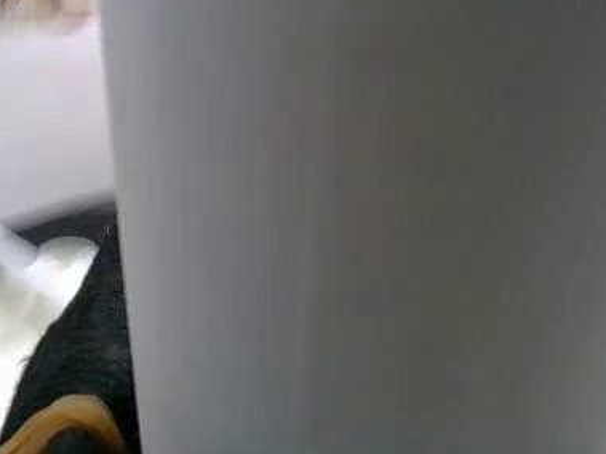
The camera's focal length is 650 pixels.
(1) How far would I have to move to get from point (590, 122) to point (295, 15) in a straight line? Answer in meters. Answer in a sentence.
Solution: The real-world distance between point (590, 122) and point (295, 15) is approximately 0.022 meters.
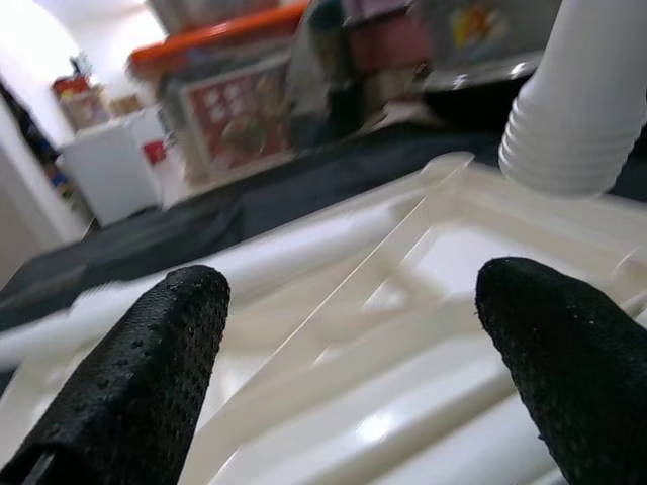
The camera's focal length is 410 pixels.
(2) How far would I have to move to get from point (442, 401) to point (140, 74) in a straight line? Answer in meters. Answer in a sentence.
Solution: The real-world distance between point (442, 401) and point (140, 74) is approximately 0.745 meters.
